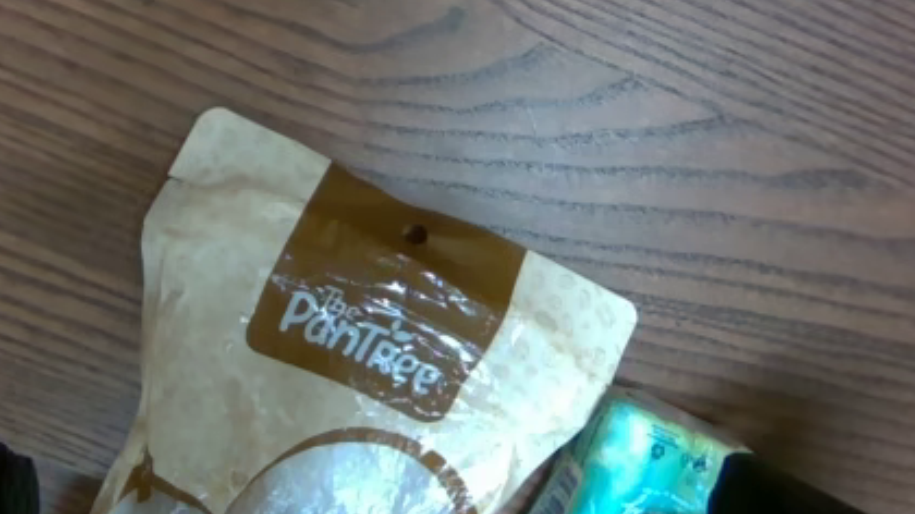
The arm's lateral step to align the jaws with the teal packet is 8.4 cm to the right.
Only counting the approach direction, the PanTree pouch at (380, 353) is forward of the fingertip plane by 10.8 cm.
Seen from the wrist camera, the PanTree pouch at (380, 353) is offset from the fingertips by 0.4 cm to the right.
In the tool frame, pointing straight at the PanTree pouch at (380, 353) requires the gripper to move down.
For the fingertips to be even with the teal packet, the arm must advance 9.3 cm.
